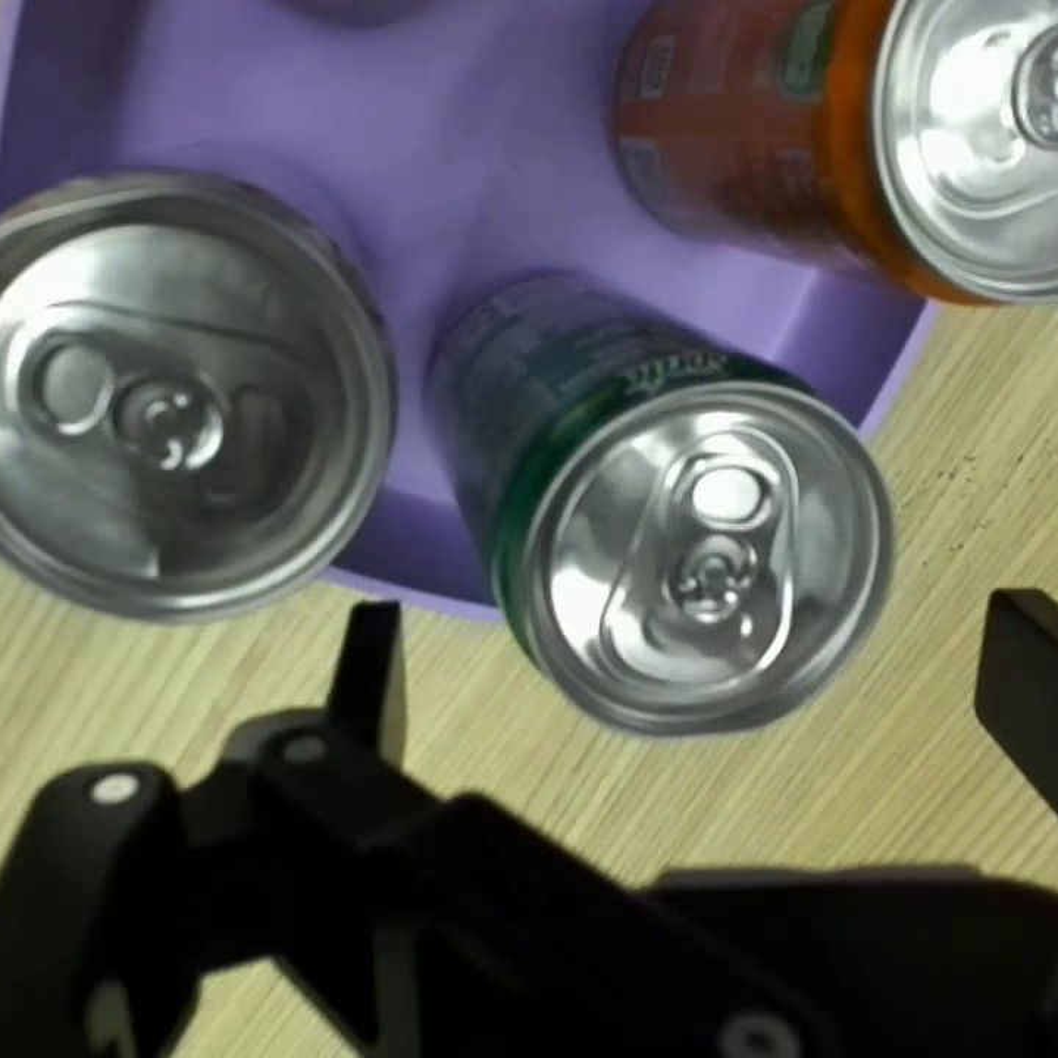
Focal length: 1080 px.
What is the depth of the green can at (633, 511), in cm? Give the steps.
True size ~ 5.0 cm
Edges: (518, 640), (764, 365)
Size in pixels = sqrt((764 - 518)**2 + (640 - 365)**2) = 369 px
Depth = focal length * true size / size in pixels = 1080 * 5.0 / 369 = 14.6 cm
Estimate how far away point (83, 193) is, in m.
0.12
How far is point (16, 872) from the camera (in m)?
0.10
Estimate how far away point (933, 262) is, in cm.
14.4
